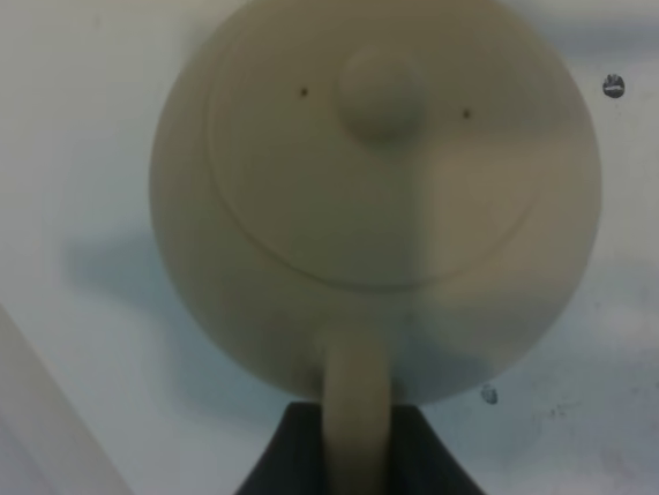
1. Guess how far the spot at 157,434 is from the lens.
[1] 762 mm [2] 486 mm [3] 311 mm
3
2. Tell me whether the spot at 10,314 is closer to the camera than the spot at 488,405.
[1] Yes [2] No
2
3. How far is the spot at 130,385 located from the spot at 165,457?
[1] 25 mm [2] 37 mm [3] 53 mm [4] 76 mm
2
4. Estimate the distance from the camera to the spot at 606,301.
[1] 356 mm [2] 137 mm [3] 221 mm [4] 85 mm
3
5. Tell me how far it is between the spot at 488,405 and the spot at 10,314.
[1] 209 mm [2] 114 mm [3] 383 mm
1
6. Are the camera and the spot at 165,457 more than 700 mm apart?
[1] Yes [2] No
2
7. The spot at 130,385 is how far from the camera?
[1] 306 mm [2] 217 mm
1
